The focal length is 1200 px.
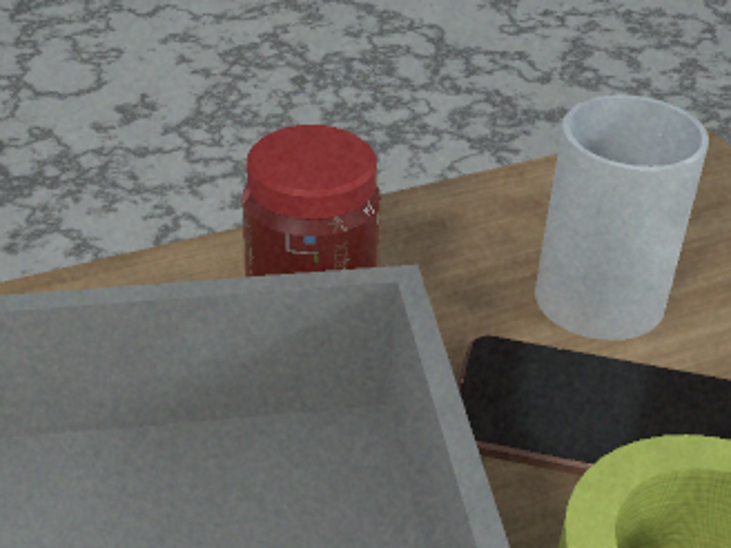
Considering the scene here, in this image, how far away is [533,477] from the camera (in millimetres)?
521

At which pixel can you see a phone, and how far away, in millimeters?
(611, 406), 547 millimeters

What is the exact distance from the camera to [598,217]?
556 mm

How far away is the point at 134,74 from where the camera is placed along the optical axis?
265.8 cm

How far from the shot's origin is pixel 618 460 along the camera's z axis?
0.466m

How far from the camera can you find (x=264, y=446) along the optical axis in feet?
1.722

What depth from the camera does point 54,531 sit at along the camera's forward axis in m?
0.482
